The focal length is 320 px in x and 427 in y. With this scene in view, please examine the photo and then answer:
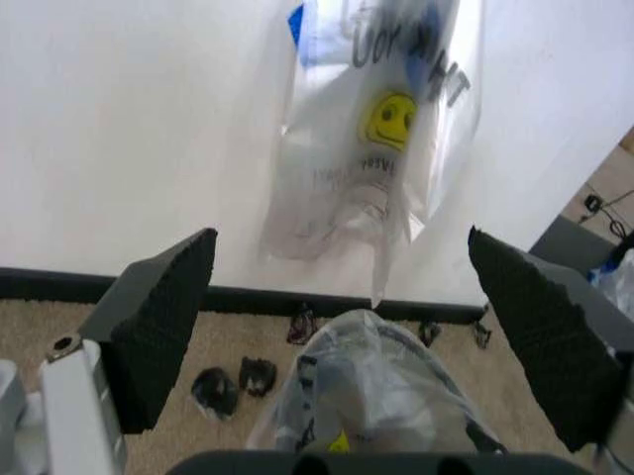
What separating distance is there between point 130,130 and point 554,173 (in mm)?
717

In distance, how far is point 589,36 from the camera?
46.0 centimetres

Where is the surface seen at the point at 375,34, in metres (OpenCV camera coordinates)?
(0.065, -0.165, 0.347)

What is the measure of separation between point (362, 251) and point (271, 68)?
312 mm

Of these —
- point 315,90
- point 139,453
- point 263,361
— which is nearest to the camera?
point 315,90

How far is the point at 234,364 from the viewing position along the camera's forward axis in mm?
566

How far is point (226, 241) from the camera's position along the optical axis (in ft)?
1.73

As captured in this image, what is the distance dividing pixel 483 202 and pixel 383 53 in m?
0.35

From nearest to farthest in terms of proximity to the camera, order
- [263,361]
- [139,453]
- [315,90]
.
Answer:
[315,90] < [139,453] < [263,361]

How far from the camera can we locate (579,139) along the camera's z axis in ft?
1.87

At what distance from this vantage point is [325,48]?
0.33 metres

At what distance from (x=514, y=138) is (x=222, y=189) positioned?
479 mm

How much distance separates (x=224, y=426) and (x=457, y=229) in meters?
0.50

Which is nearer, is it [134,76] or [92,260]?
[134,76]

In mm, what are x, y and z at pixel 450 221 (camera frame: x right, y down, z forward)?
(258, -23, 618)

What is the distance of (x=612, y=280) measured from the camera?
83.9cm

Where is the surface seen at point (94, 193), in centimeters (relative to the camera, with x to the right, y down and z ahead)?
(-30.3, -4.5, 43.4)

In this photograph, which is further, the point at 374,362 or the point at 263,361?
the point at 263,361

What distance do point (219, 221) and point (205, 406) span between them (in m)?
0.22

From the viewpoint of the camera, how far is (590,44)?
0.47 metres

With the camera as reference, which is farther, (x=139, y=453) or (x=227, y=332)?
(x=227, y=332)

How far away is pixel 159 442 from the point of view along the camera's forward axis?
458 mm

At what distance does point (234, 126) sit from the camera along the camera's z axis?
42.1 cm
